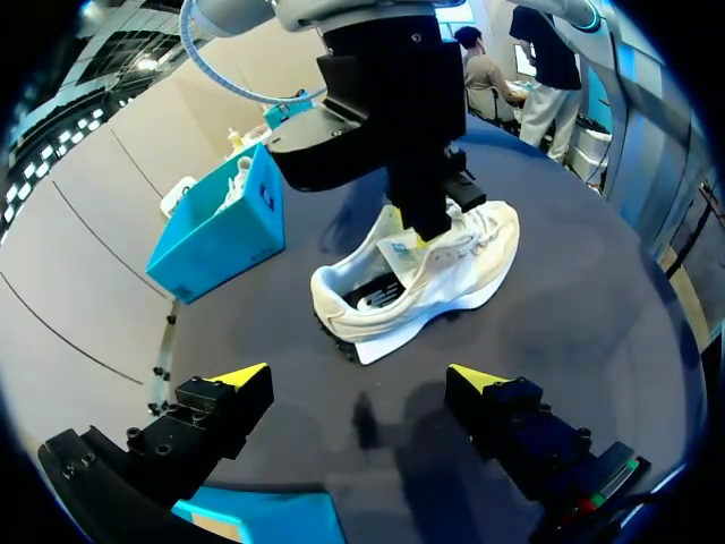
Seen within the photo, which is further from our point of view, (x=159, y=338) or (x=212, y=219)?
(x=159, y=338)

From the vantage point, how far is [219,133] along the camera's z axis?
71.95 inches

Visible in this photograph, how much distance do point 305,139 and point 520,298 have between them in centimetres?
29.2

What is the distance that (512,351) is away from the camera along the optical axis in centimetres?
22.4

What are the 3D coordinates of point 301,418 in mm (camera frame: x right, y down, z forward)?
(-72, 175, 254)

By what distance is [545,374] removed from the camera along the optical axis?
0.193 metres

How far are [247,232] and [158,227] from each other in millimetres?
2182

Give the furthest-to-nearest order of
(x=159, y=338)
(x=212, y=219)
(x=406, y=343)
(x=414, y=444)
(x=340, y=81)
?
1. (x=159, y=338)
2. (x=212, y=219)
3. (x=406, y=343)
4. (x=414, y=444)
5. (x=340, y=81)

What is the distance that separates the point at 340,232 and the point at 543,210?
36.9 centimetres

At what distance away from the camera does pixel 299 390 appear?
0.278 meters

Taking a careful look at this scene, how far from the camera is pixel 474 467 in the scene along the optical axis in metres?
0.167

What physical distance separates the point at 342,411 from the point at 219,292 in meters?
0.361

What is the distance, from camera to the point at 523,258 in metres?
0.281

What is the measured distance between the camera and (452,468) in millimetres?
174

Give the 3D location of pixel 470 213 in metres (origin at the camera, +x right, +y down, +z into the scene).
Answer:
(0.122, -0.071, 0.239)

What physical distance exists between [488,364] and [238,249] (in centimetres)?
44.3

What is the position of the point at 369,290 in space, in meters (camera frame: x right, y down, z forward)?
(0.011, 0.015, 0.281)

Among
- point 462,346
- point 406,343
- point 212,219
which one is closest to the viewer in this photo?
point 462,346

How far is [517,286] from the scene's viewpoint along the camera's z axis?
26.5 cm

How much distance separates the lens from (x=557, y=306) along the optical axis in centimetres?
22.7

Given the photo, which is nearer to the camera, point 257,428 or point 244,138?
point 257,428

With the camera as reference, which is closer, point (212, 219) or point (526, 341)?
point (526, 341)

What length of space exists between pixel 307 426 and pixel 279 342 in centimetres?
13.1
